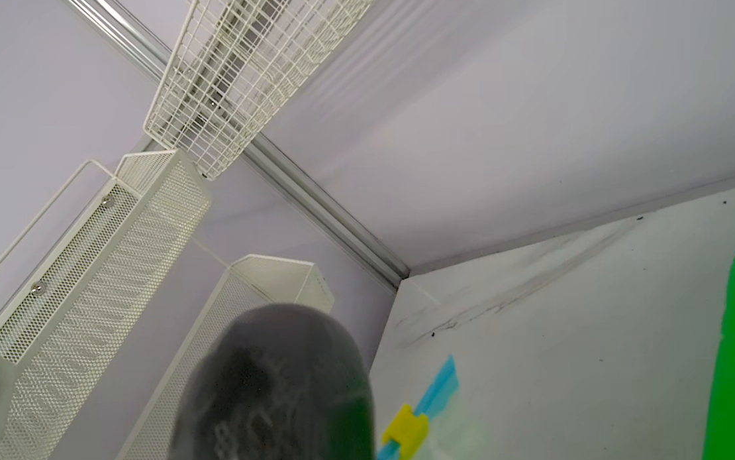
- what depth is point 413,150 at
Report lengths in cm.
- I'd estimate 54.9 centimeters.
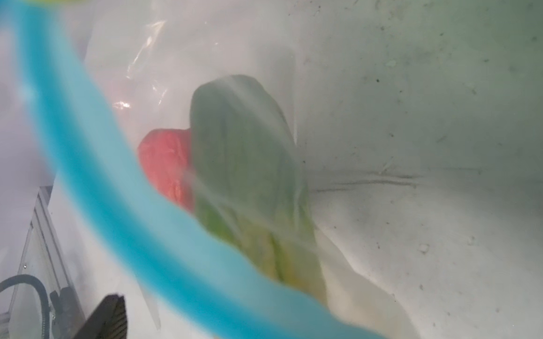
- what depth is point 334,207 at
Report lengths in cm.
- I'd estimate 19.0 centimeters.
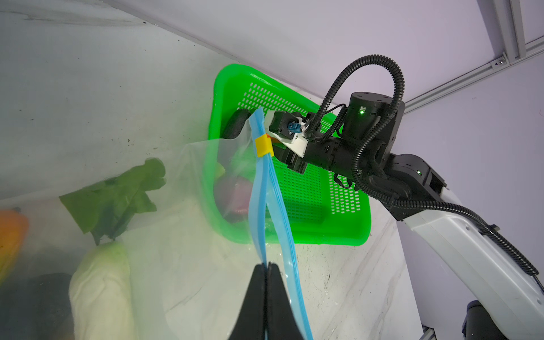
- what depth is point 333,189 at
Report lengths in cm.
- I'd estimate 48.8 centimeters.
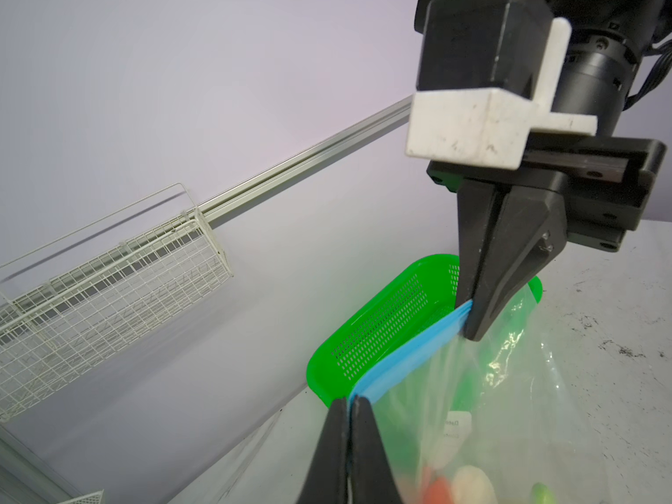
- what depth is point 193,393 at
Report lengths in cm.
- I'd estimate 57.2 centimeters.
